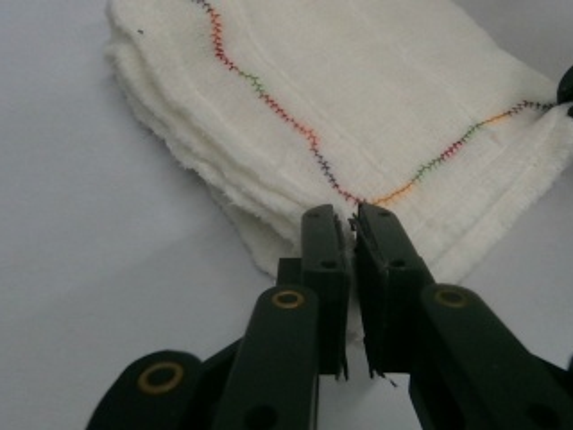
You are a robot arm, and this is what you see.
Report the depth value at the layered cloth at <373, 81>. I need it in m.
It's 0.139 meters away.
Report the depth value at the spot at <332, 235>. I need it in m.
It's 0.085 meters away.
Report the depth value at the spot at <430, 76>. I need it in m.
It's 0.148 meters away.
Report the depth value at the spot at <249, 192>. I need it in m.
It's 0.103 meters away.
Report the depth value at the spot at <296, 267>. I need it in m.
It's 0.086 meters away.
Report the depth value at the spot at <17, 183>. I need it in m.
It's 0.119 meters away.
